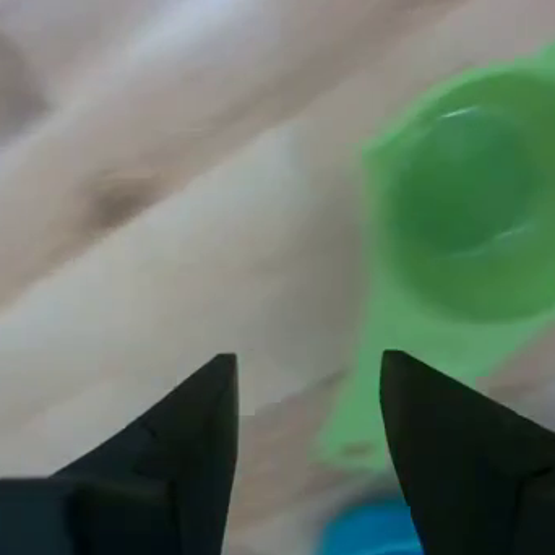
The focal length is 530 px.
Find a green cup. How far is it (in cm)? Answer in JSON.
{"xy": [505, 166], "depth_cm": 17.2}
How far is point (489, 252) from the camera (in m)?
0.181
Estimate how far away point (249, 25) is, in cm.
16.4
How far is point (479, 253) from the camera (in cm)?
18.1
